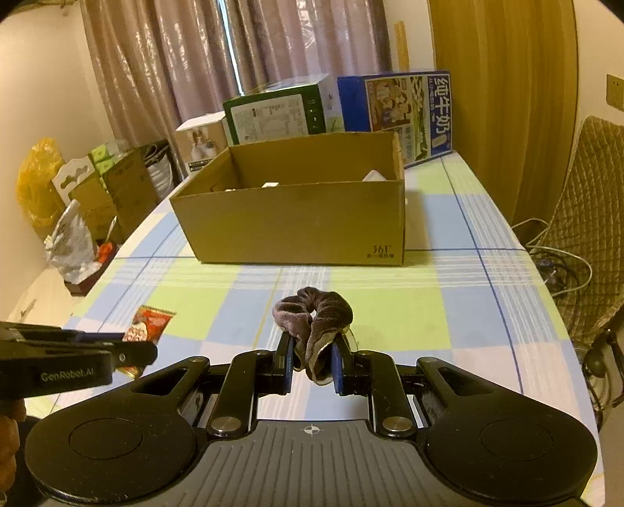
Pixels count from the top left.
> Determine the distance from point (146, 114) to point (470, 64). Use inches. Just the number.
72.8
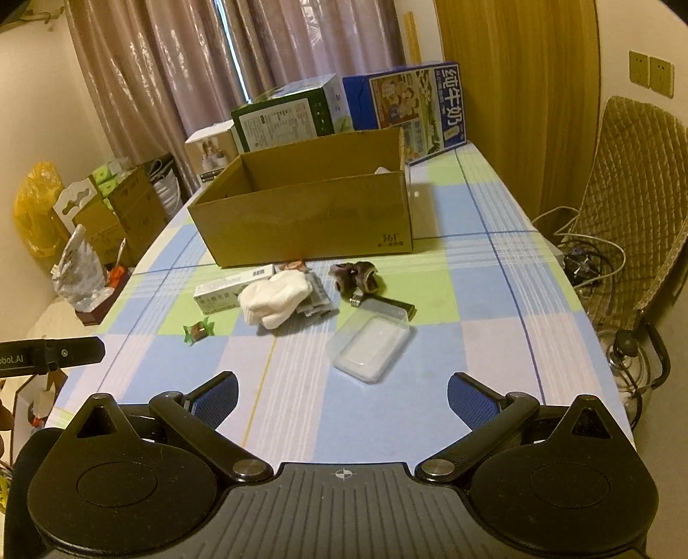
> Determine the distance from point (553, 240) to point (142, 67). Use inches. Just the number.
85.2
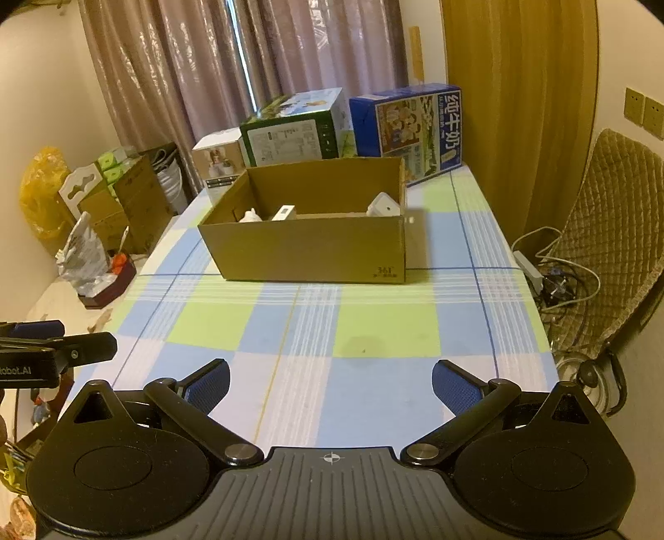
> Determine the distance from point (354, 349) to point (396, 72). Use inches. Just the number.
58.4
